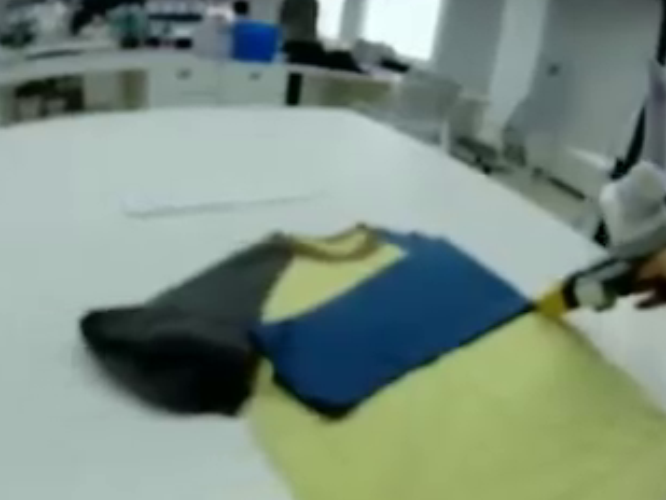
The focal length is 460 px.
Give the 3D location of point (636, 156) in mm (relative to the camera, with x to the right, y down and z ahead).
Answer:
(694, -245, 864)

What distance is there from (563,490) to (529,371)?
12.6 cm

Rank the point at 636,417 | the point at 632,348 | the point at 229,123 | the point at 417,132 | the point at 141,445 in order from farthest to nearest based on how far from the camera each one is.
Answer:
the point at 417,132 → the point at 229,123 → the point at 632,348 → the point at 636,417 → the point at 141,445

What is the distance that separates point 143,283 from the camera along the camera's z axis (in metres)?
0.373

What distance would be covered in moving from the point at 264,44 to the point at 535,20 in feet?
9.918

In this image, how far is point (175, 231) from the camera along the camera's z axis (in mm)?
472

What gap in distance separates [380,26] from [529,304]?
578.0 cm

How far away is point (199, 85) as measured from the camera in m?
2.274

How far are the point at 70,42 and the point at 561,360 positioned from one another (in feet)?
19.933

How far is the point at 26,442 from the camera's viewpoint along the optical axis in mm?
206

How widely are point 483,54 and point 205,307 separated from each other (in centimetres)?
475.4

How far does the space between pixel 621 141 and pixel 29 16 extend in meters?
6.890

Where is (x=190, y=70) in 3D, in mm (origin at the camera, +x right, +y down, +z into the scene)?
(-702, -976, 2214)

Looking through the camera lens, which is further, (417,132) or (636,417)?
(417,132)

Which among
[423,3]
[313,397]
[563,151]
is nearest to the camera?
[313,397]

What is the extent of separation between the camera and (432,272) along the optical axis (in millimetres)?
478

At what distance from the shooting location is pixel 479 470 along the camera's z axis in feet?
0.858

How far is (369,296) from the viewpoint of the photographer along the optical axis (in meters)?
0.410

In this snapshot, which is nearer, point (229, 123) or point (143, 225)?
point (143, 225)

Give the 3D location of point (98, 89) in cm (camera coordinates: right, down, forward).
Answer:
(-221.8, -169.8, 393.8)

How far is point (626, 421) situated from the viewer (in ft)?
1.091

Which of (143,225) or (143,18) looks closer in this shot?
(143,225)

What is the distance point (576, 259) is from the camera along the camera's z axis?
64.9 centimetres
